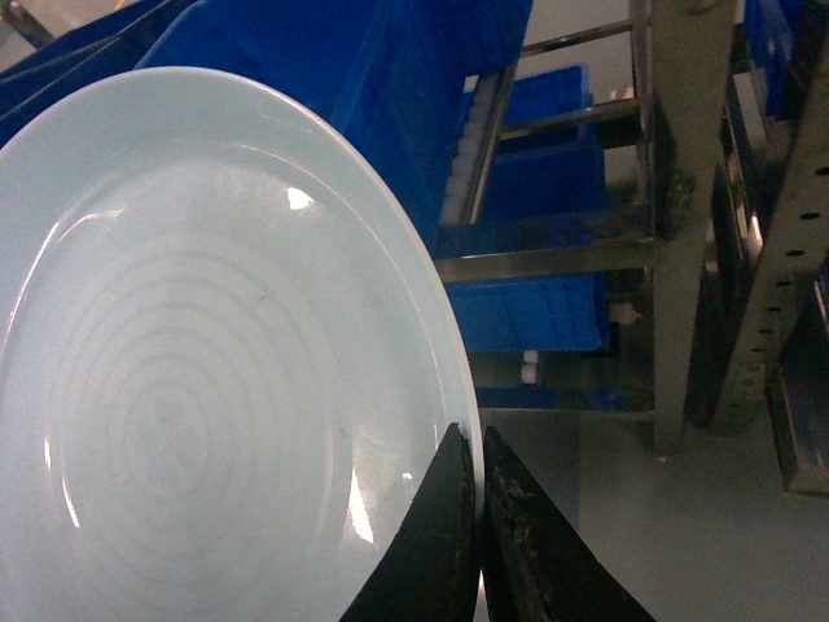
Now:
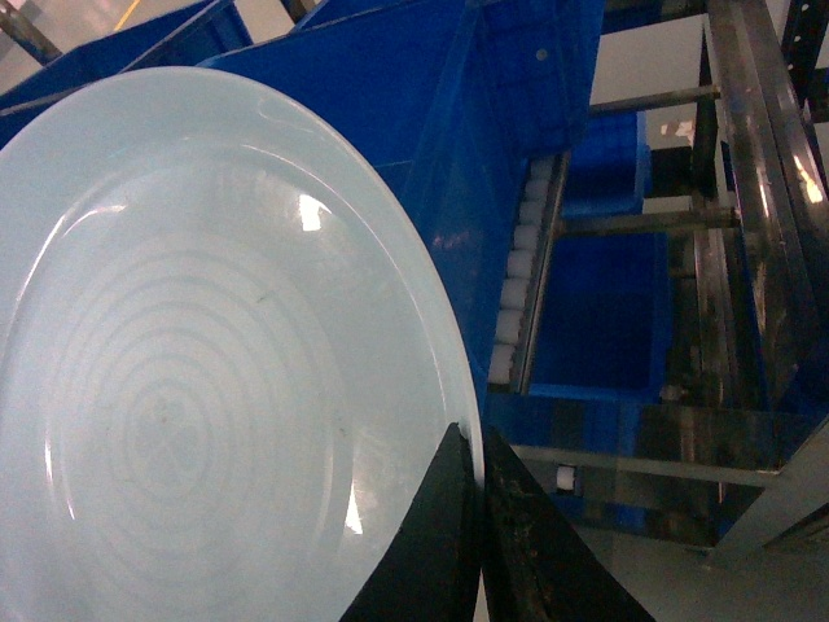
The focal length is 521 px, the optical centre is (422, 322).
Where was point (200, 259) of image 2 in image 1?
moved
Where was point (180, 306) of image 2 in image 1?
moved
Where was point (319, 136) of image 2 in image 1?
on the gripper
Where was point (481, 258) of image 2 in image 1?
[431, 128]
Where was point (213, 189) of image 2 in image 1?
moved
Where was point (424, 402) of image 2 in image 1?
moved
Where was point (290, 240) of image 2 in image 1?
moved
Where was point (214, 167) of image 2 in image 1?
moved
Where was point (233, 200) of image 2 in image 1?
moved
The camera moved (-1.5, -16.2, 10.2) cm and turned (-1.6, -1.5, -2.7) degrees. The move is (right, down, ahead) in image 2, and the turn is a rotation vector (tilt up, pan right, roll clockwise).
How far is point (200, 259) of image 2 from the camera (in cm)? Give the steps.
Match in image 1: it moved, so can't triangulate
Estimated depth ≈ 13.3 cm
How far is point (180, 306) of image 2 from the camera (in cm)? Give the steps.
Match in image 1: it moved, so can't triangulate
Estimated depth ≈ 13.4 cm
